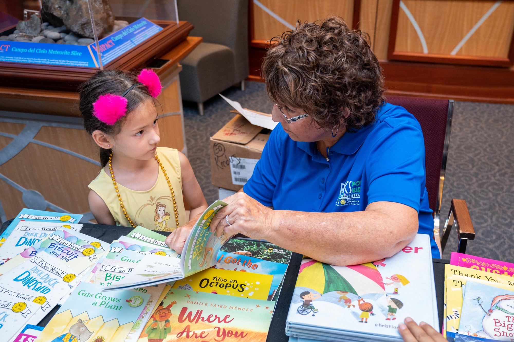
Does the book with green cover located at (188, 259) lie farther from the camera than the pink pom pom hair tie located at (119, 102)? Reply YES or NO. NO
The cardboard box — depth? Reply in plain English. The image puts the cardboard box at a depth of 1481 millimeters.
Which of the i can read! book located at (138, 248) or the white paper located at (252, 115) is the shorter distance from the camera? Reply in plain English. Of the i can read! book located at (138, 248) and the white paper located at (252, 115), the shallower in depth is the i can read! book.
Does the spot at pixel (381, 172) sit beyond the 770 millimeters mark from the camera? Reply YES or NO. YES
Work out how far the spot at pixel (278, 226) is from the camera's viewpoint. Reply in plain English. The distance between the lens and the spot at pixel (278, 226) is 945 millimeters.
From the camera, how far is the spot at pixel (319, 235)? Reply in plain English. The distance between the lens and the spot at pixel (319, 235) is 929 millimeters.
